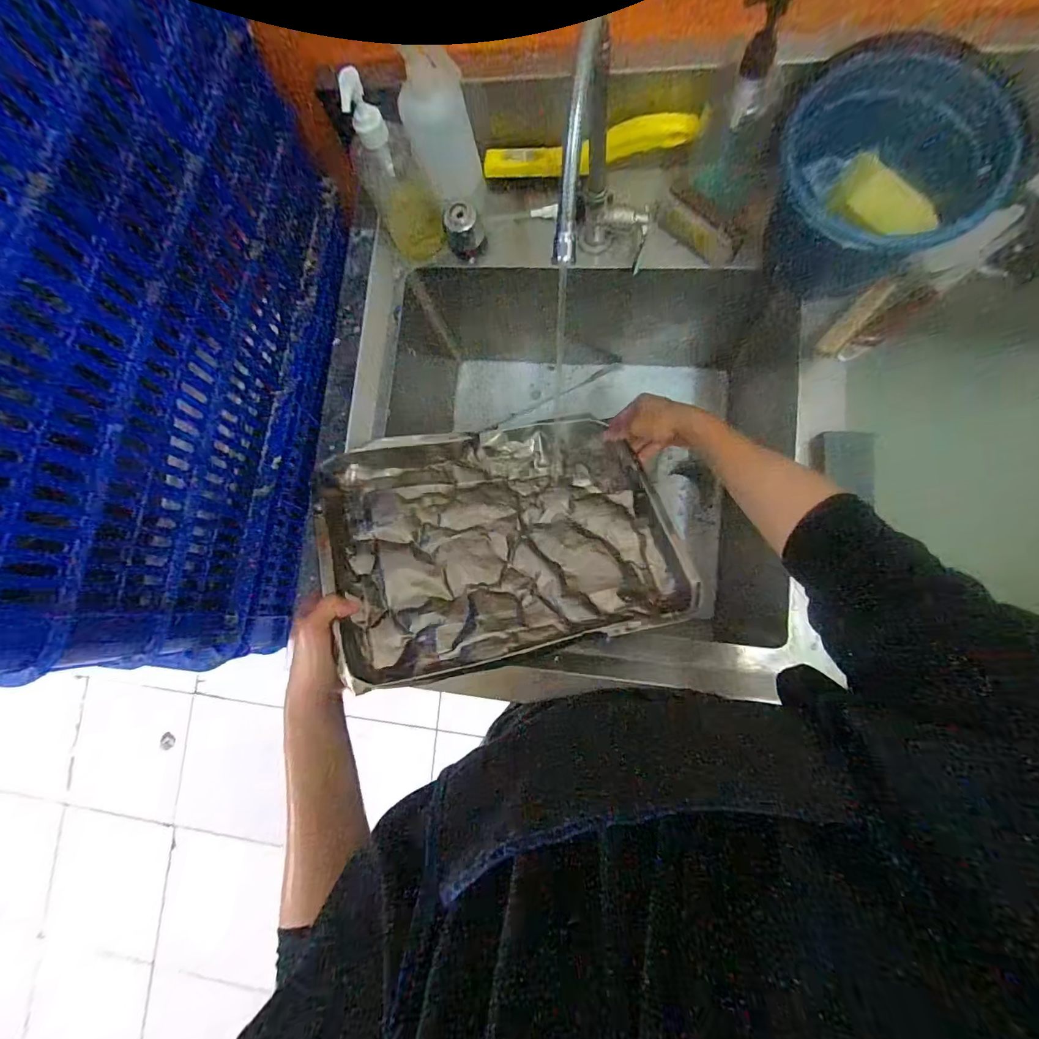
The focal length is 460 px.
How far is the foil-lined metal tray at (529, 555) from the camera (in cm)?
51.4
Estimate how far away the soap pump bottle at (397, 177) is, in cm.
52.8
